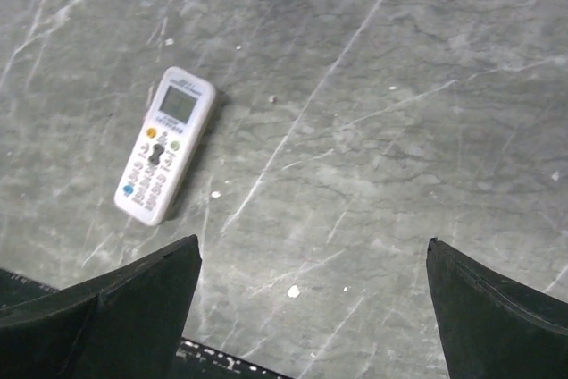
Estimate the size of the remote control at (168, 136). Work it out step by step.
Real size ≈ 13.0 cm
Edges: (133, 216), (195, 76)
Size in the image = √((195 - 133)² + (216 - 76)²) = 153 px
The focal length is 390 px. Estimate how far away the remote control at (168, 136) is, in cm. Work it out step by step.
Depth = focal length × real size / size in the image = 390 × 13.0 / 153 = 33.1 cm
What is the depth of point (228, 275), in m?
0.337
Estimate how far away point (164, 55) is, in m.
0.344
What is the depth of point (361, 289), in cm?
31.0
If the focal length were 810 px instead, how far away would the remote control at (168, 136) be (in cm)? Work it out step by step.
Depth = focal length × real size / size in the image = 810 × 13.0 / 153 = 68.8 cm
